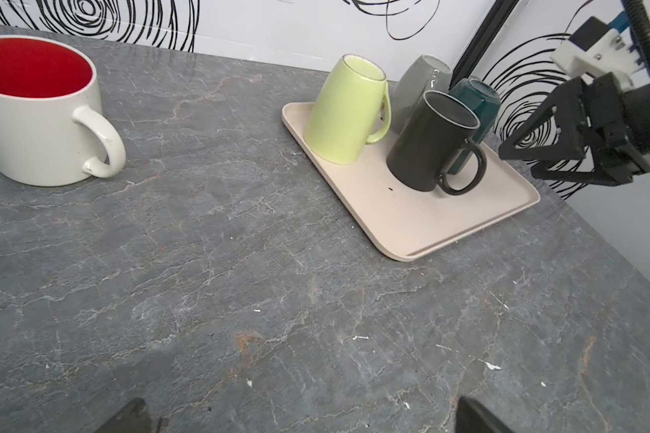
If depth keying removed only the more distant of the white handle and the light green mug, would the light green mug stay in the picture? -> No
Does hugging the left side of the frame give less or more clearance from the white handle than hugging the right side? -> Less
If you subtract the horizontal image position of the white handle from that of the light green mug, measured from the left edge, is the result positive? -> Yes
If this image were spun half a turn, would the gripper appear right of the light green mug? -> Yes
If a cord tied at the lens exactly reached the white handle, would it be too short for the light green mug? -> Yes
